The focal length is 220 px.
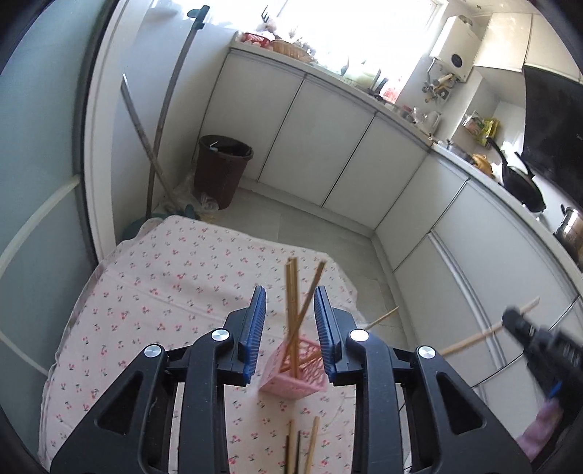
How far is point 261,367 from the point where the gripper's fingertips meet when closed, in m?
0.277

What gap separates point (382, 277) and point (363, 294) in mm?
261

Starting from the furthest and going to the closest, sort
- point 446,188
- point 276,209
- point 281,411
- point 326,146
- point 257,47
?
1. point 276,209
2. point 326,146
3. point 446,188
4. point 257,47
5. point 281,411

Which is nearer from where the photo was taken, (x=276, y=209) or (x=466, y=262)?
(x=466, y=262)

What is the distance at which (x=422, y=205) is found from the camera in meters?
1.023

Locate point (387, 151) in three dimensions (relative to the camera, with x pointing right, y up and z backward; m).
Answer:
(0.520, 0.471, -1.074)

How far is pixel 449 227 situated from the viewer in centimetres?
81.3

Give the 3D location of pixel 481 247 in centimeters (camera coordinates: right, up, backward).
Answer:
(71.9, -3.6, -62.6)

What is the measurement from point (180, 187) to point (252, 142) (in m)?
0.425

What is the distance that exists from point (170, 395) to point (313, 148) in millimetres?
1161

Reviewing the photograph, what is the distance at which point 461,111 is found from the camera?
107.8 cm

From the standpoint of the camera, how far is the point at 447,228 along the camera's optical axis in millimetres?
821

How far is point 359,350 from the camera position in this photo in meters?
0.071

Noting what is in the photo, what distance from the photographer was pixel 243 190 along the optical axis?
125.2cm

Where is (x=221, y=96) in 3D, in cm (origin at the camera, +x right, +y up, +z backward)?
(-34.2, 69.2, -90.6)

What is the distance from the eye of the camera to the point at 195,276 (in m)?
0.410

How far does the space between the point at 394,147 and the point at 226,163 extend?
86.5cm

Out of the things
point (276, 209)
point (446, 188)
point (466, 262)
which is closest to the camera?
point (466, 262)

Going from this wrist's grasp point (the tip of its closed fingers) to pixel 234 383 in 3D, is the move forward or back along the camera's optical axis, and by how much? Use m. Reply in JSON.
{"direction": "back", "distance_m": 0.065}

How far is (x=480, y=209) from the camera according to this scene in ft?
2.169

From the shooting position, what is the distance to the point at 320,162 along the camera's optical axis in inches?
44.65

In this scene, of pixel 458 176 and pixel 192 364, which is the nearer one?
pixel 192 364

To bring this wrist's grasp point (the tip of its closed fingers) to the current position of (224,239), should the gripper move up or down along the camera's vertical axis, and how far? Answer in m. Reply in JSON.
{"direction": "up", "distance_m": 0.031}

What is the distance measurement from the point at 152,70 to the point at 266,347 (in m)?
0.709

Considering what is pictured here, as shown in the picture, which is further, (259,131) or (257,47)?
(259,131)

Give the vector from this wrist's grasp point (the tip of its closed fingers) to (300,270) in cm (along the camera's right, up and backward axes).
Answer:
(2.4, -4.5, -41.9)

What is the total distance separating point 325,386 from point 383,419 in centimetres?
25.9
